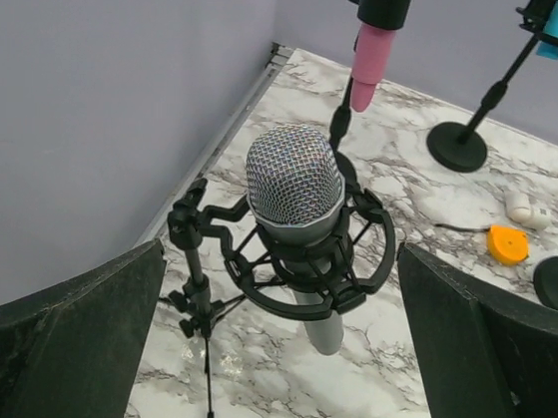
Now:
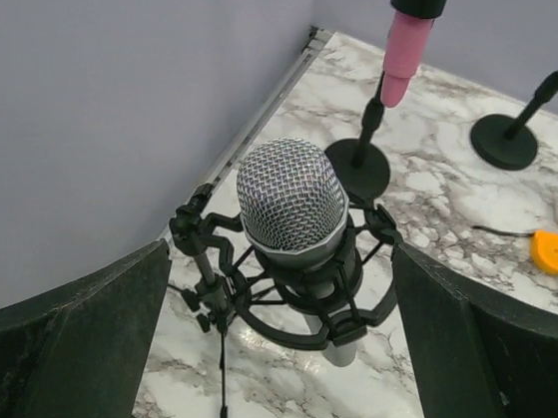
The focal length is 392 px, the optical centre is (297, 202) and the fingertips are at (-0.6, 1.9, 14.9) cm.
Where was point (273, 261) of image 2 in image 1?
[277, 239]
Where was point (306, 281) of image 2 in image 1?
[310, 256]
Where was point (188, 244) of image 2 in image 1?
[185, 237]
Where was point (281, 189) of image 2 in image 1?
[291, 165]
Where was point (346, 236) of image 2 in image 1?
[342, 215]
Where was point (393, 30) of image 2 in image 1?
[360, 40]
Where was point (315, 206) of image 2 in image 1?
[321, 180]
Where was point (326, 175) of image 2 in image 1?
[328, 154]
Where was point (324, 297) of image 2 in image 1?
[324, 273]
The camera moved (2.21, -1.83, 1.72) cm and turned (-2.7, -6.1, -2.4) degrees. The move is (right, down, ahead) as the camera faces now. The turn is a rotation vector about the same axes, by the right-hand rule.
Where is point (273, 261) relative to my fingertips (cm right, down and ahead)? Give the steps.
Match in image 1: (277, 239)
Lens distortion: small
Without the rotation = (277, 239) rotated by (2.7, 6.1, 2.4) degrees = (318, 220)
Parallax in x = 318 − 273 = 45 px
Pixels from centre = 318 − 297 = 21 px
Depth = (focal length × move right − pixels from centre × move ahead) / parallax = (392 × 2.21 − 21 × 1.72) / 45 = (866.32 − 36.12) / 45 = 830.2 / 45 = 18.4 cm
Right of the camera = (x − centre x) × depth / focal length = (273 − 297) × 18.4 / 392 = -1.1 cm
Down from the camera = (y − centre y) × depth / focal length = (261 − 202) × 18.4 / 392 = 2.8 cm
From the fingertips = (right, down, depth) − fingertips = (-1.1, 2.8, 18.4) − (-0.6, 1.9, 14.9) = (-0.5, 0.9, 3.5) cm
Between the fingers? no
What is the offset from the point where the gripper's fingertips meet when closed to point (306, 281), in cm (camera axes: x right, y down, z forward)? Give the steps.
Match in image 1: (310, 256)
Lens distortion: small
Without the rotation = (310, 256) rotated by (2.7, 6.1, 2.4) degrees = (350, 239)
Parallax in x = 350 − 306 = 44 px
Pixels from centre = 350 − 297 = 53 px
Depth = (focal length × move right − pixels from centre × move ahead) / parallax = (392 × 2.21 − 53 × 1.72) / 44 = (866.32 − 91.16) / 44 = 775.16 / 44 = 17.6 cm
Right of the camera = (x − centre x) × depth / focal length = (306 − 297) × 17.6 / 392 = 0.4 cm
Down from the camera = (y − centre y) × depth / focal length = (281 − 202) × 17.6 / 392 = 3.5 cm
From the fingertips = (right, down, depth) − fingertips = (0.4, 3.5, 17.6) − (-0.6, 1.9, 14.9) = (1.0, 1.6, 2.7) cm
Between the fingers? no
